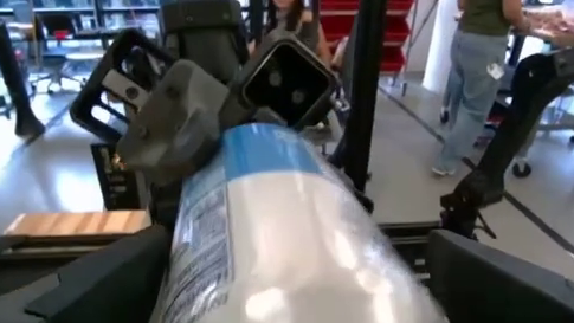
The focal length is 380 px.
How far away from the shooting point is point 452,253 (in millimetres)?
95

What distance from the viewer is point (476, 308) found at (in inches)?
3.40

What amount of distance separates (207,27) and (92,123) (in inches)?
4.78

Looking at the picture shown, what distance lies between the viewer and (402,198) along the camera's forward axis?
261.9 centimetres

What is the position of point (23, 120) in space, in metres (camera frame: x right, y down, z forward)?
(-2.494, -0.393, 3.465)

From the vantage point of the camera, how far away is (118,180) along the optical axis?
2275mm

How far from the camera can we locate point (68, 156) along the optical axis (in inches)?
121.88

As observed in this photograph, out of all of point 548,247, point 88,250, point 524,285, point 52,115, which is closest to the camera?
point 524,285

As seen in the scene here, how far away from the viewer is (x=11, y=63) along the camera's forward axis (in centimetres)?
329.6

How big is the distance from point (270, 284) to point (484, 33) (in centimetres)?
253.5

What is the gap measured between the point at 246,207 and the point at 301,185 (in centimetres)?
1.7

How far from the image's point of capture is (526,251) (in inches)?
84.78

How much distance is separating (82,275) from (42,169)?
3393 millimetres

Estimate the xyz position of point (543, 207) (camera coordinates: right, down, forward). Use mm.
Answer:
(1640, 300, 2532)

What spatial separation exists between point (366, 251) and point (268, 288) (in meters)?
0.03

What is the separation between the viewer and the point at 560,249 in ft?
7.14

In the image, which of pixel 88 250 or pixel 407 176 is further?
pixel 407 176

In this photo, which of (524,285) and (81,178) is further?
(81,178)

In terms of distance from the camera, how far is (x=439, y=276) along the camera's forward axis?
0.329 ft

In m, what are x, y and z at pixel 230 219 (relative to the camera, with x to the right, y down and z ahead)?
(-0.015, 0.015, 0.097)

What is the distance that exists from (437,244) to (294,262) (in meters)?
0.04

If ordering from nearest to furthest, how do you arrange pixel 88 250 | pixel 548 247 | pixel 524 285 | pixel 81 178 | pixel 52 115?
pixel 524 285
pixel 88 250
pixel 548 247
pixel 81 178
pixel 52 115

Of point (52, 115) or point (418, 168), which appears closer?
point (418, 168)
